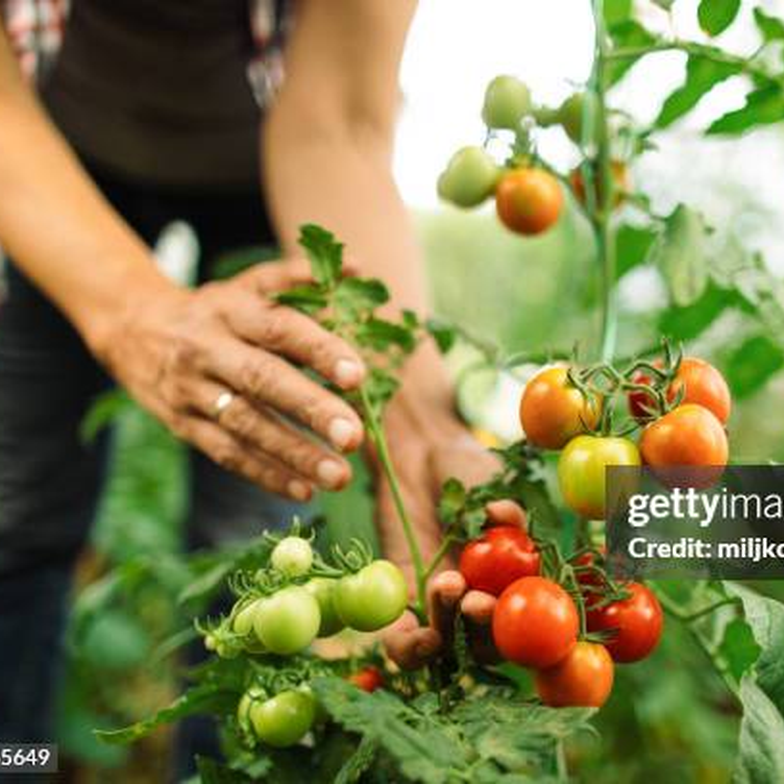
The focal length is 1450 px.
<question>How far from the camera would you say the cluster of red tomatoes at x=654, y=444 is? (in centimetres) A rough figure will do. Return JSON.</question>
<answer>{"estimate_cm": 81}</answer>
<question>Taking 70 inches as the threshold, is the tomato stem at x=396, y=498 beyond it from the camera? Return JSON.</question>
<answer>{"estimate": false}</answer>
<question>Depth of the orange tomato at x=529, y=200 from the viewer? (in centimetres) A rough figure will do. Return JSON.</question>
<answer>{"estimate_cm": 103}</answer>
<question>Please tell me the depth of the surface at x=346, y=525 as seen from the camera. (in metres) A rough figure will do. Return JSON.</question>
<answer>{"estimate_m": 1.03}</answer>
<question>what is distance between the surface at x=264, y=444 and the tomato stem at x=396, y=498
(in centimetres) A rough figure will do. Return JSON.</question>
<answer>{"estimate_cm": 15}</answer>
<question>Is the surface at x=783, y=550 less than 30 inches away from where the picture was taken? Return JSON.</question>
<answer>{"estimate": false}</answer>
